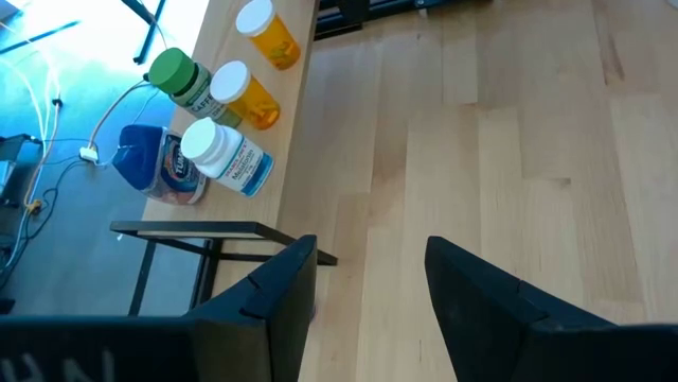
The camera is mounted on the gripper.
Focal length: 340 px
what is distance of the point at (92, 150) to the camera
Roughly 220.1 cm.
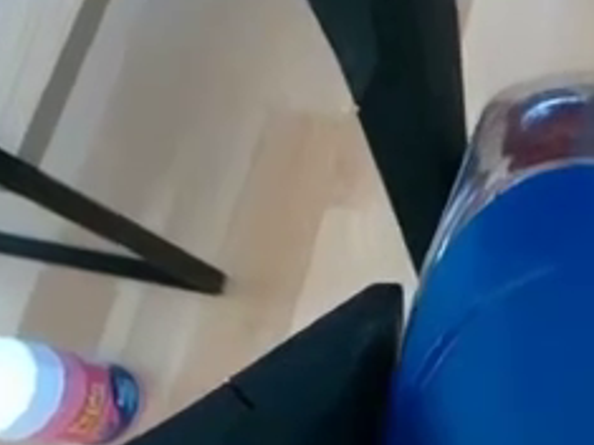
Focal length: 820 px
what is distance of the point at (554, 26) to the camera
Roughly 39.2 cm.
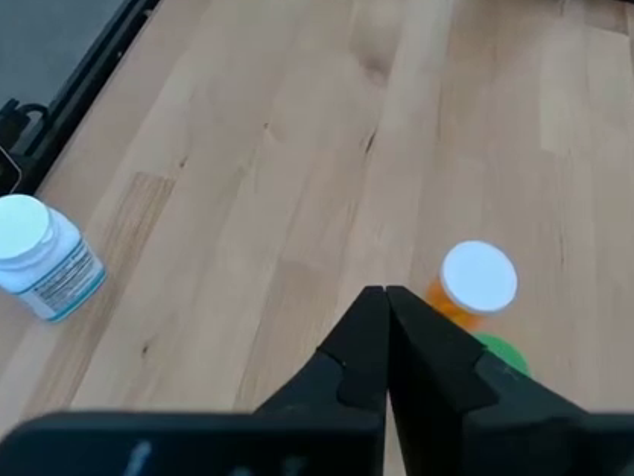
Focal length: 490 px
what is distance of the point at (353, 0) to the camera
Roughly 49.5 cm.
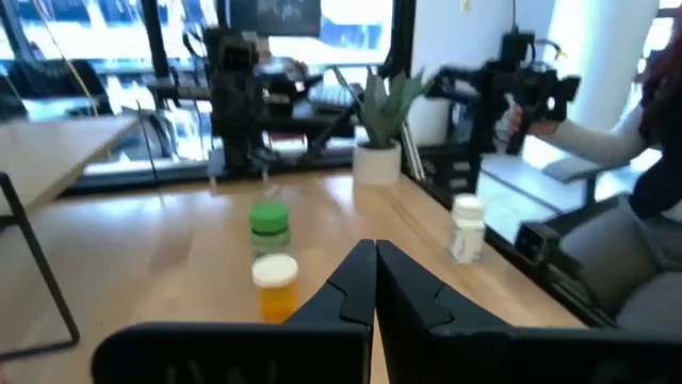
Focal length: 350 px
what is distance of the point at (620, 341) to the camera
Roughly 3.4 cm.
